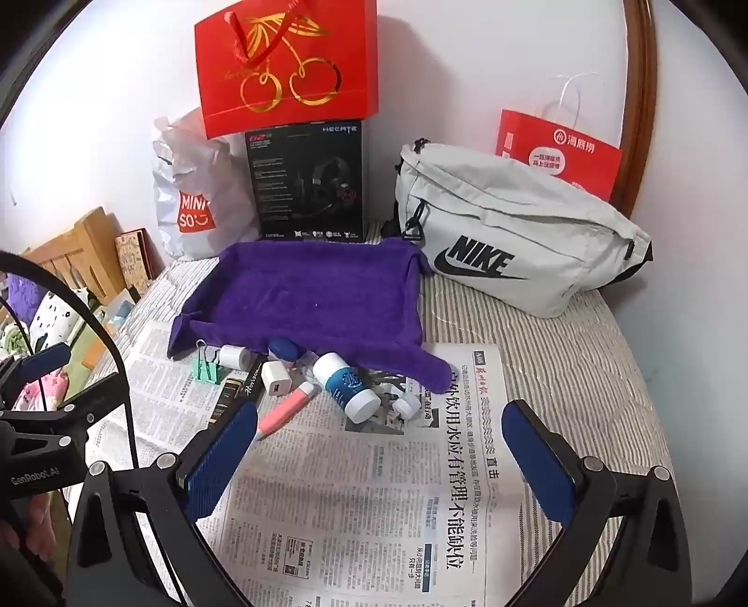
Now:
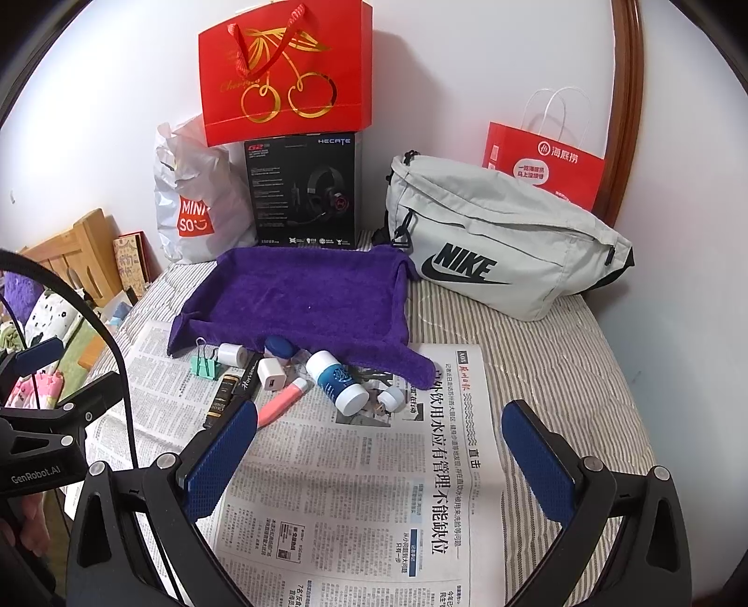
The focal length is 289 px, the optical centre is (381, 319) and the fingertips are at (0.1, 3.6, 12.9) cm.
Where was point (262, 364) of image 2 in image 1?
[266, 367]
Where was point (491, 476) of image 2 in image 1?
[510, 486]
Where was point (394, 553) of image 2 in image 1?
[407, 568]
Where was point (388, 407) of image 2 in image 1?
[403, 414]
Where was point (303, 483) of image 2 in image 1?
[310, 496]
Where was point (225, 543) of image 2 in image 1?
[229, 557]
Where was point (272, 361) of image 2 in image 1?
[277, 364]
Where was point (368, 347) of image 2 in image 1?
[379, 348]
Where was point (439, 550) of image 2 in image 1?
[454, 565]
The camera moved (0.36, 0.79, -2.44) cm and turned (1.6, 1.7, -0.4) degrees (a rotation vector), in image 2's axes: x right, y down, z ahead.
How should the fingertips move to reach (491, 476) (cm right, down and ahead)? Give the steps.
Match in image 1: (510, 486)
Lens distortion: too large to triangulate
Estimated depth ≈ 24.5 cm
Right of the camera ≈ 11.1 cm
Down from the camera ≈ 15.9 cm
Offset = (right, down, depth) − fingertips = (11.1, 15.9, 24.5) − (0.1, 3.6, 12.9) = (11.0, 12.3, 11.6) cm
If I closed now, would that point be between the fingertips? no
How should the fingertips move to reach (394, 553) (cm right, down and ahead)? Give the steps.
Match in image 1: (407, 568)
Lens distortion: too large to triangulate
Estimated depth ≈ 19.4 cm
Right of the camera ≈ 1.2 cm
Down from the camera ≈ 20.8 cm
Offset = (right, down, depth) − fingertips = (1.2, 20.8, 19.4) − (0.1, 3.6, 12.9) = (1.1, 17.2, 6.5) cm
If I closed now, would that point be between the fingertips? no
